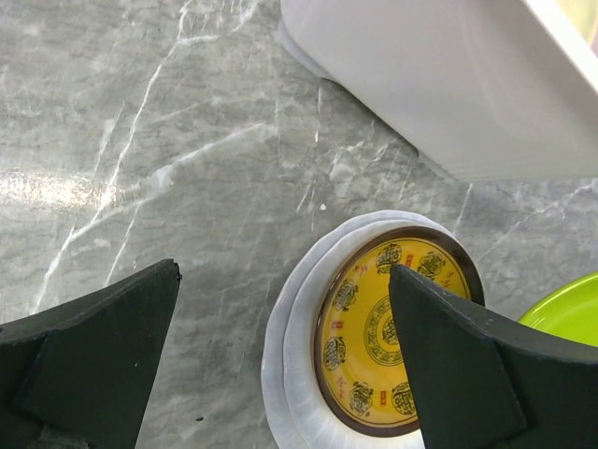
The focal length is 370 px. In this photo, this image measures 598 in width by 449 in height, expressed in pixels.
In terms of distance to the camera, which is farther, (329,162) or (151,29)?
(329,162)

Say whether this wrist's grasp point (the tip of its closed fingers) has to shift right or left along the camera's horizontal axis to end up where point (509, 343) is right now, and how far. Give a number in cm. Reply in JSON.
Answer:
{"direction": "right", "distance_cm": 4.7}

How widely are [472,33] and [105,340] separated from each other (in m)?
0.199

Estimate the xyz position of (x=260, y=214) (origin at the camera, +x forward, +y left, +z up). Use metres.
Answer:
(0.269, 0.027, 0.009)

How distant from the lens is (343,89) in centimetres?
30.5

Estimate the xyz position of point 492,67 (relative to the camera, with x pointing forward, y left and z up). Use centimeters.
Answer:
(18.7, -10.1, 8.2)

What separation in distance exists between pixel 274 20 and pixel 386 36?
11.2 cm

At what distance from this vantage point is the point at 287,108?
0.924 ft

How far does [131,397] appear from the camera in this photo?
0.354 feet

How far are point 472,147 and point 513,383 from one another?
238mm

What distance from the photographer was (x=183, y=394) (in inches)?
9.48

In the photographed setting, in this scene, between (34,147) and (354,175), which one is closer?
(34,147)

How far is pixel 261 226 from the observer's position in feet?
0.882

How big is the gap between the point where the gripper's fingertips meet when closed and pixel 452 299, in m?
0.068

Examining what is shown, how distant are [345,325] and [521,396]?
0.195 metres

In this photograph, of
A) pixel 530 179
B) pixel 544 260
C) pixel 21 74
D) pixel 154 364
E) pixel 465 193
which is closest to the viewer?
pixel 154 364

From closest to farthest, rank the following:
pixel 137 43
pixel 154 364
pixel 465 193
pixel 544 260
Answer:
pixel 154 364, pixel 137 43, pixel 465 193, pixel 544 260

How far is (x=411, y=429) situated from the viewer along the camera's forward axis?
0.268 metres

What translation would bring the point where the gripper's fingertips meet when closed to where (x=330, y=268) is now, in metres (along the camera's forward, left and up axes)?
(0.089, -0.027, -0.010)

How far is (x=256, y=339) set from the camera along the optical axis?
26.4 centimetres

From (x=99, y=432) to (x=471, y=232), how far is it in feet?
1.166

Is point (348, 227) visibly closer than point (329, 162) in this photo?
Yes

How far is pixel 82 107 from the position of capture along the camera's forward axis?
222mm

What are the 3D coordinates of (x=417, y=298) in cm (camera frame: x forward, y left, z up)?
(11.4, -3.7, -2.2)

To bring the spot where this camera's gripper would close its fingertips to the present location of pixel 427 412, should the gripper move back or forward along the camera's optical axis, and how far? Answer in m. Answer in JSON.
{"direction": "back", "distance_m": 0.045}

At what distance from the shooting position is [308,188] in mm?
287

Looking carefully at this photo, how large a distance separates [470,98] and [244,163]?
0.502ft
